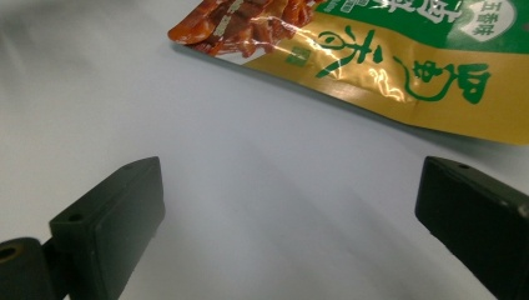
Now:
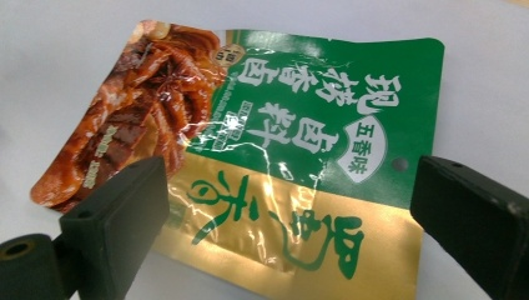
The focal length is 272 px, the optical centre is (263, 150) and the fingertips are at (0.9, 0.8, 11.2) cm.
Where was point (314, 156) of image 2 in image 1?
[436, 25]
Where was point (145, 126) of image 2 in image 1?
out of view
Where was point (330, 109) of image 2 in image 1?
out of view
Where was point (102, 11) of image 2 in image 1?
out of view
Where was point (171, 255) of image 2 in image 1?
[299, 82]
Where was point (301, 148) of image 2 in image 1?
[425, 17]
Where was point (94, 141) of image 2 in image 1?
[225, 4]
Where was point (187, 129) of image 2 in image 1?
out of view
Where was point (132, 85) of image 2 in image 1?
out of view
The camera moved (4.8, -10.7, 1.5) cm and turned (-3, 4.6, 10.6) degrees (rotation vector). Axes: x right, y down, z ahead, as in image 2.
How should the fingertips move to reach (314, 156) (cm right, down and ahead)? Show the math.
Match in image 1: (436, 25)
Lens distortion: small
Corrected for the turn = (436, 25) rotated by (3, -4.6, -10.6) degrees = (385, -14)
Shift in y = -14 − 156 = -170 px
Pixels from centre = -14 − 150 = -164 px
Depth = (focal length × move down − pixels from centre × move ahead) / shift = (272 × (-10.7) − (-164) × 1.5) / (-170) = (-2910.4 − (-246)) / (-170) = -2664.4 / (-170) = 15.7 cm
Right of the camera = (x − centre x) × depth / focal length = (314 − 263) × 15.7 / 272 = 2.9 cm
Down from the camera = (y − centre y) × depth / focal length = (156 − 150) × 15.7 / 272 = 0.3 cm
Offset = (right, down, depth) − fingertips = (2.9, 0.3, 15.7) − (0.9, 0.8, 11.2) = (2.0, -0.5, 4.5) cm
If I closed now, would that point be between the fingertips? no
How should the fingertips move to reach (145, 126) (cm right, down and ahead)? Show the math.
Match in image 1: out of view, so can't triangulate
Estimated depth ≈ 17.3 cm
Right of the camera = (x − centre x) × depth / focal length = (145 − 263) × 17.3 / 272 = -7.5 cm
Down from the camera = (y − centre y) × depth / focal length = (126 − 150) × 17.3 / 272 = -1.5 cm
Offset = (right, down, depth) − fingertips = (-7.5, -1.5, 17.3) − (0.9, 0.8, 11.2) = (-8.4, -2.3, 6.1) cm
If I closed now, would that point be between the fingertips? no
